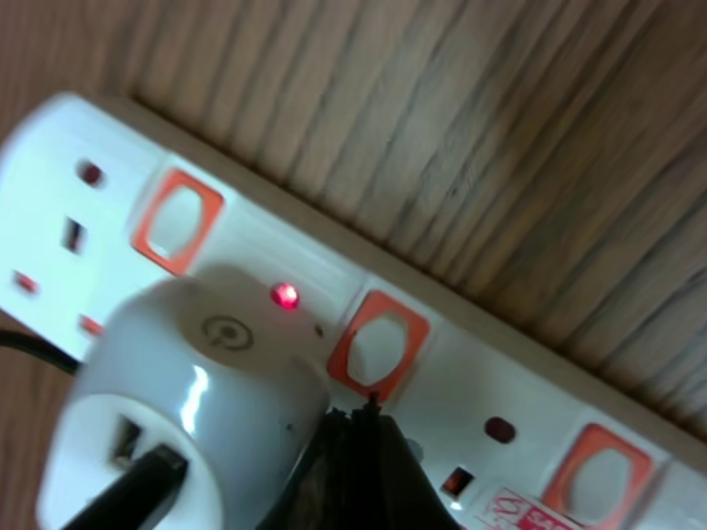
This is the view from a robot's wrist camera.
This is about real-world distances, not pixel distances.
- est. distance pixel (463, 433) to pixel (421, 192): 6 centimetres
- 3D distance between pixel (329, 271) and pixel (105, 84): 9 centimetres
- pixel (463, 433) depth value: 10 centimetres
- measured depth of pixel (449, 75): 11 centimetres
